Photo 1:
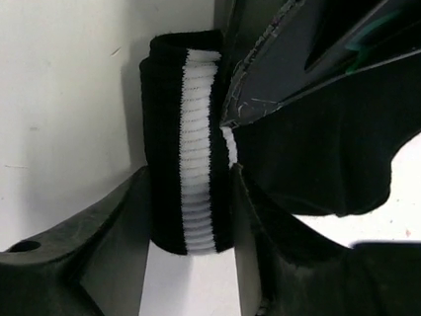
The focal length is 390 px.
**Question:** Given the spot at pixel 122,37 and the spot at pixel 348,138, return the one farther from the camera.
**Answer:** the spot at pixel 348,138

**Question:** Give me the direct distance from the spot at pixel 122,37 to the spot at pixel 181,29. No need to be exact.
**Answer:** 0.02 metres

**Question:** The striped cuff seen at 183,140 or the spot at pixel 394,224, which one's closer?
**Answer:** the striped cuff seen at 183,140

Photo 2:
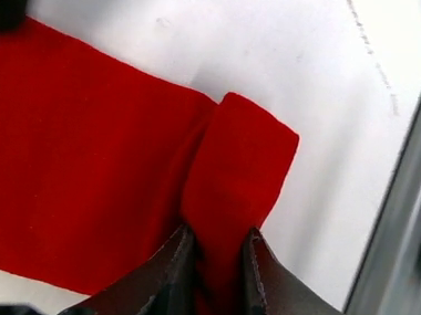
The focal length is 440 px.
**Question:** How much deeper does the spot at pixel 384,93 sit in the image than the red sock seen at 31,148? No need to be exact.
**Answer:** 0.05 metres

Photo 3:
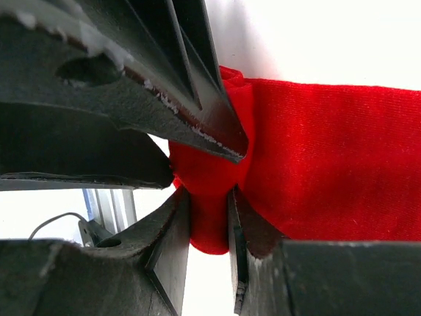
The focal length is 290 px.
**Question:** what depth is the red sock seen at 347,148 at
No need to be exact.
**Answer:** 0.11 metres

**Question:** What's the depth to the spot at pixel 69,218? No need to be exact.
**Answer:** 0.35 metres

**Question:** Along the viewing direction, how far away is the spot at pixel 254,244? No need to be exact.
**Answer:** 0.07 metres

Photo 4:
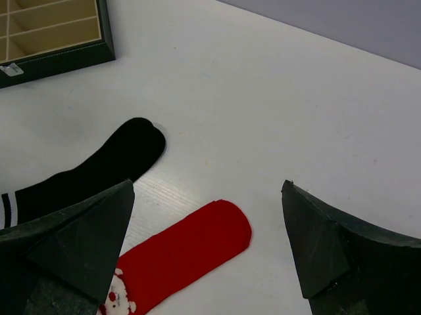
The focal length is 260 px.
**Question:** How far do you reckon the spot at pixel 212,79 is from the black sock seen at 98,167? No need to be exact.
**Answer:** 0.24 metres

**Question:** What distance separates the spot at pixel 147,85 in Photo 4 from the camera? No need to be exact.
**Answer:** 0.46 metres

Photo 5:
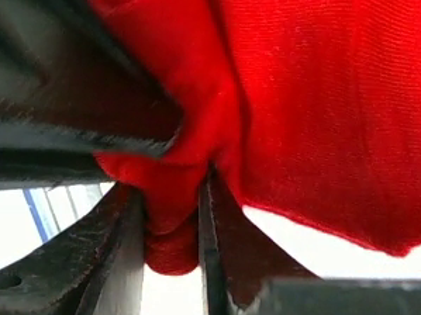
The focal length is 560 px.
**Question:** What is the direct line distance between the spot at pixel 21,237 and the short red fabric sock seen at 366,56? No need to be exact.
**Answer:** 0.31 metres

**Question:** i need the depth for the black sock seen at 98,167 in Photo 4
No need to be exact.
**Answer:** 0.40 metres

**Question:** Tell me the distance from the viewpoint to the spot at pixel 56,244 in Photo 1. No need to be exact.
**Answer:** 0.08 metres

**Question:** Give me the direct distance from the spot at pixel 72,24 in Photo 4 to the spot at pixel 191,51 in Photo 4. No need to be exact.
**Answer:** 0.22 metres

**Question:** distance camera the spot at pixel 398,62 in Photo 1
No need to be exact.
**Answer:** 0.18 metres

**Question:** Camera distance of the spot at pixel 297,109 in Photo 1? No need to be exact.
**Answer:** 0.17 metres

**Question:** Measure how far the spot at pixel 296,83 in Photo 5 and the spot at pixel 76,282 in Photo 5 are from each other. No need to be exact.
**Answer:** 0.06 metres

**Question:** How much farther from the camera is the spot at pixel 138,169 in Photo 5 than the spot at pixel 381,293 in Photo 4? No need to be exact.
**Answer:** 0.07 metres

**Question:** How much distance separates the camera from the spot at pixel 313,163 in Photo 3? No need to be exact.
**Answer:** 0.12 metres

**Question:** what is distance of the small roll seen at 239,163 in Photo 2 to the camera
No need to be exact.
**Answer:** 0.14 metres

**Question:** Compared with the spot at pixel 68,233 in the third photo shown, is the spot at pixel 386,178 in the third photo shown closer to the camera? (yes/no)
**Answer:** yes

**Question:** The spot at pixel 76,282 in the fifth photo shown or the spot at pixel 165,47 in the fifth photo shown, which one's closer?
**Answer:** the spot at pixel 76,282 in the fifth photo shown

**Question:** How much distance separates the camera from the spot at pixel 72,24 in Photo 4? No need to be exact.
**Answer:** 0.46 metres

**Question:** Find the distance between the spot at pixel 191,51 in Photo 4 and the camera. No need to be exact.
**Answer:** 0.49 metres

